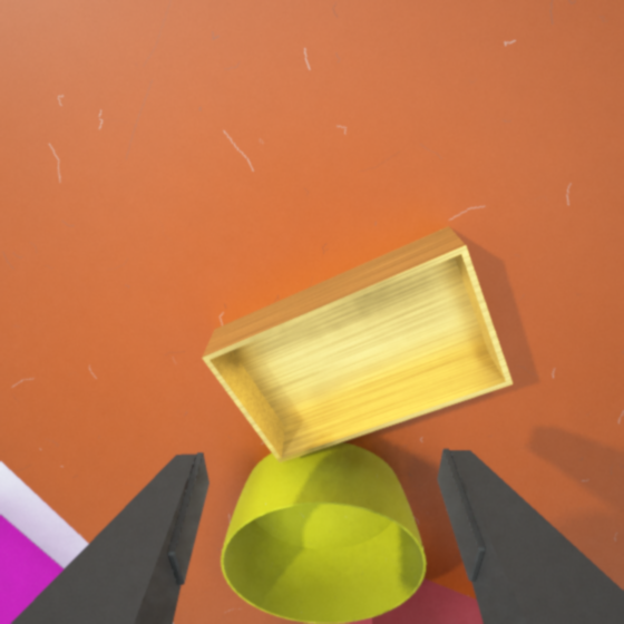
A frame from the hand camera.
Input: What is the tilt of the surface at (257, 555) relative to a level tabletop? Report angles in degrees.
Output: Approx. 81 degrees
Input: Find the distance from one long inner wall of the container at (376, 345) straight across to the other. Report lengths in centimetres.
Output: Approx. 5 cm
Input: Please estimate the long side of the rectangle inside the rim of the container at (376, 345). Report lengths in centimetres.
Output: Approx. 9 cm
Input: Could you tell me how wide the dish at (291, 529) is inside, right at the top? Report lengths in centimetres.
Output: Approx. 8 cm
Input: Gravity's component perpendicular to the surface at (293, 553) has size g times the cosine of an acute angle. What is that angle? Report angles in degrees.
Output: Approx. 79 degrees
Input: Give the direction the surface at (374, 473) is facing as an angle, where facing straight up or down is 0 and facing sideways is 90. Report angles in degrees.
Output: Approx. 81 degrees
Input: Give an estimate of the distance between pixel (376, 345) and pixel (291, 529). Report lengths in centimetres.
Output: Approx. 12 cm
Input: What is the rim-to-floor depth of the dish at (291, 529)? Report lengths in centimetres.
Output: Approx. 3 cm
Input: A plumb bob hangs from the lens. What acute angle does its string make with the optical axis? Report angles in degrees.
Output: Approx. 28 degrees
